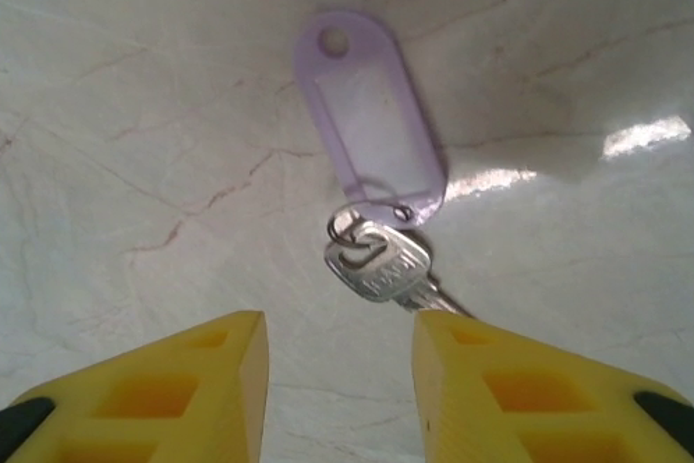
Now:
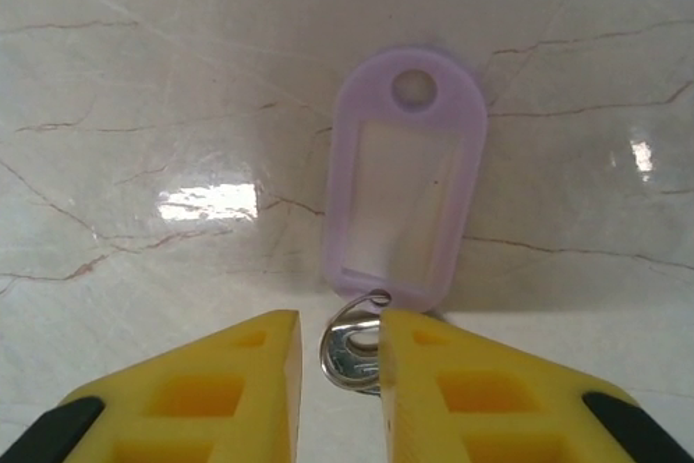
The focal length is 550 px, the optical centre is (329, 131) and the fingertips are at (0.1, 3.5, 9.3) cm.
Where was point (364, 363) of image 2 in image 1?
[368, 277]
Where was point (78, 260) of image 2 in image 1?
[167, 228]
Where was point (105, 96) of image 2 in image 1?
[144, 104]
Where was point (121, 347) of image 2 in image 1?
[213, 294]
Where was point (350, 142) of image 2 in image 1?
[314, 94]
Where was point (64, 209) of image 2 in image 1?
[147, 192]
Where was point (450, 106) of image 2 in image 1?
[362, 44]
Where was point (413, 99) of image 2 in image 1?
[339, 47]
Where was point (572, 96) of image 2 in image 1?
[432, 16]
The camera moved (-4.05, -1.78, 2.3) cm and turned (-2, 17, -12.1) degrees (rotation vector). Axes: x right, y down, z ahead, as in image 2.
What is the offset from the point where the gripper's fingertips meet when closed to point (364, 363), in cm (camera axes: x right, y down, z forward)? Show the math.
Match in image 1: (368, 277)
Lens distortion: small
With the camera's turn undone = (368, 277) rotated by (2, -17, 12.1) degrees = (173, 248)
Disparity in x = 173 - 364 = -191 px
Pixels from centre = 173 - 329 = -156 px
Depth = (focal length × move right - pixels from centre × move ahead) / disparity = (550 × (-4.05) - (-156) × 2.3) / (-191) = (-2227.5 - (-358.8)) / (-191) = -1868.7 / (-191) = 9.8 cm
Right of the camera = (x - centre x) × depth / focal length = (364 - 329) × 9.8 / 550 = 0.6 cm
Down from the camera = (y - centre y) × depth / focal length = (363 - 131) × 9.8 / 550 = 4.1 cm
From the fingertips = (right, down, depth) - fingertips = (0.6, 4.1, 9.8) - (0.1, 3.5, 9.3) = (0.5, 0.6, 0.5) cm
Between the fingers? yes
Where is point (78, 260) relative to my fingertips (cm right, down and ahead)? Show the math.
Match in image 1: (167, 228)
Lens distortion: small
With the camera's turn undone = (167, 228) rotated by (2, -17, 12.1) degrees = (-50, 161)
Disparity in x = -50 - 78 = -128 px
Pixels from centre = -50 - 329 = -379 px
Depth = (focal length × move right - pixels from centre × move ahead) / disparity = (550 × (-4.05) - (-379) × 2.3) / (-128) = (-2227.5 - (-871.7)) / (-128) = -1355.8 / (-128) = 10.6 cm
Right of the camera = (x - centre x) × depth / focal length = (78 - 329) × 10.6 / 550 = -4.8 cm
Down from the camera = (y - centre y) × depth / focal length = (260 - 131) × 10.6 / 550 = 2.5 cm
From the fingertips = (right, down, depth) - fingertips = (-4.8, 2.5, 10.6) - (0.1, 3.5, 9.3) = (-4.9, -1.0, 1.3) cm
Between the fingers? no
